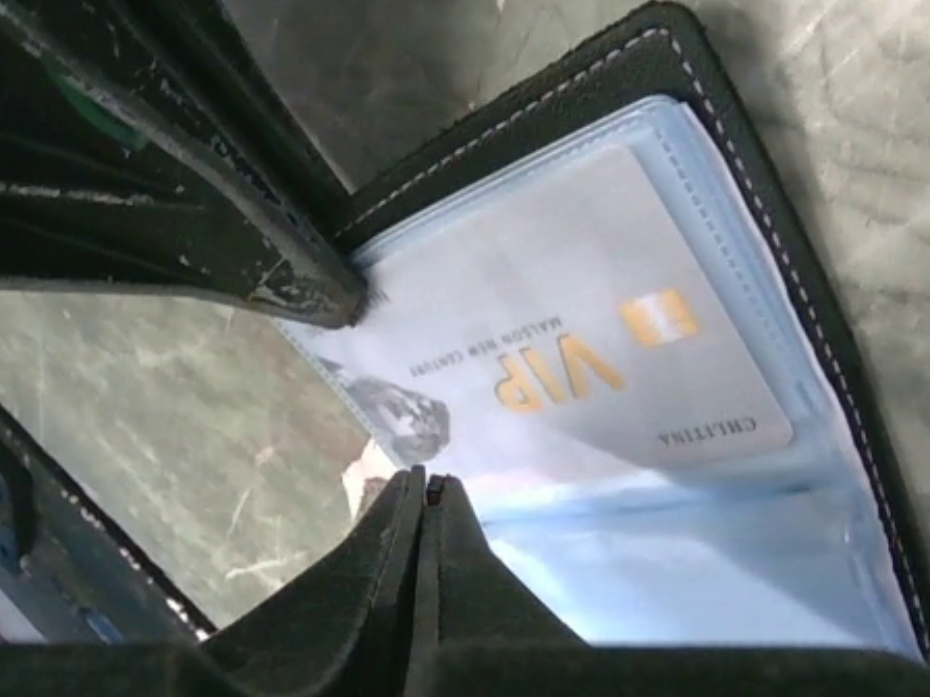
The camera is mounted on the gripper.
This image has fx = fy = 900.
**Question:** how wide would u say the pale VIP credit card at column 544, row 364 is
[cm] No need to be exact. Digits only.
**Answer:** 6

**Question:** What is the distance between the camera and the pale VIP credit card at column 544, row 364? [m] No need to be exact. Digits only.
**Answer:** 0.15

